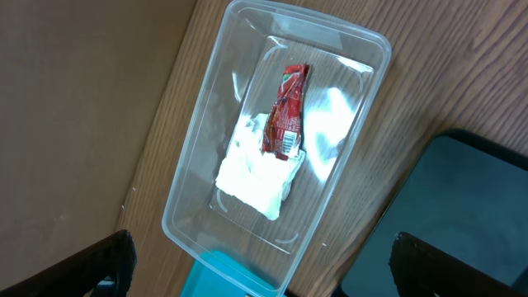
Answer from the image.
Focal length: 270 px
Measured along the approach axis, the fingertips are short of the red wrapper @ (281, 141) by 10 in.
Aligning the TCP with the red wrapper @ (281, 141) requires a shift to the right.
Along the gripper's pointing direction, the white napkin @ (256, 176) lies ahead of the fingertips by 10 in.
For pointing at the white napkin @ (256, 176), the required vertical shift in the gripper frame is down.
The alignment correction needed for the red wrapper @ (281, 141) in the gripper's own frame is 1 in right and 3 in down.
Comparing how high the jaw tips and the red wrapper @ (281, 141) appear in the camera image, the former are lower.
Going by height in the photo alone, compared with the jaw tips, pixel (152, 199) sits higher.
